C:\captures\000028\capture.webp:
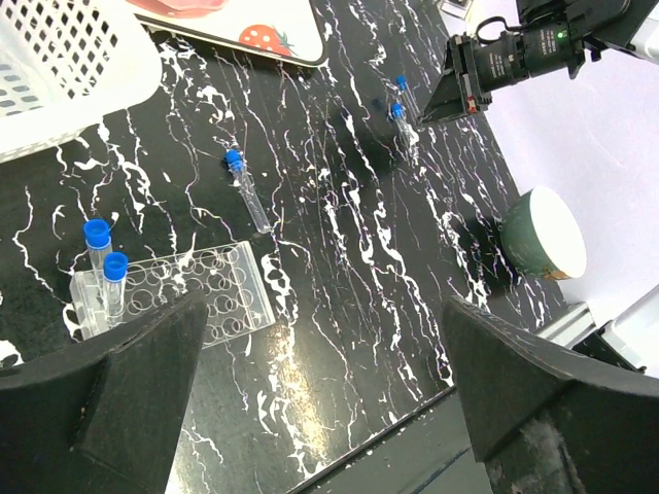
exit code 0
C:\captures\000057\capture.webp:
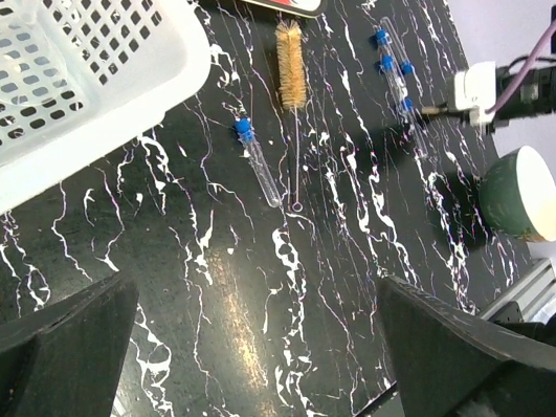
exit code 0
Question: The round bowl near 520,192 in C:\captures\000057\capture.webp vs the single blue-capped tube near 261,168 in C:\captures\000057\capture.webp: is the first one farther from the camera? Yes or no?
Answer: yes

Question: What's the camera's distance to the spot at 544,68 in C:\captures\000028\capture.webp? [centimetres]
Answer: roughly 48 centimetres

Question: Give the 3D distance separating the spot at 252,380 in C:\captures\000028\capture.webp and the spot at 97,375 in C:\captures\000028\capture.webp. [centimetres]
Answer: roughly 28 centimetres

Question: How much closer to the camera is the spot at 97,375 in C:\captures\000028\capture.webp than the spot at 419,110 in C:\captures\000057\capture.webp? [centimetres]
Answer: 55 centimetres

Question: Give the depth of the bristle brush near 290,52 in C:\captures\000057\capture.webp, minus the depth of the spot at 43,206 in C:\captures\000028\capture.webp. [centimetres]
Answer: 15 centimetres

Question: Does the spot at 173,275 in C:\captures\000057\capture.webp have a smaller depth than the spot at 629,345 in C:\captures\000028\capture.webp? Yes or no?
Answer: yes

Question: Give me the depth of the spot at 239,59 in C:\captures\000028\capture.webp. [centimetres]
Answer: roughly 46 centimetres

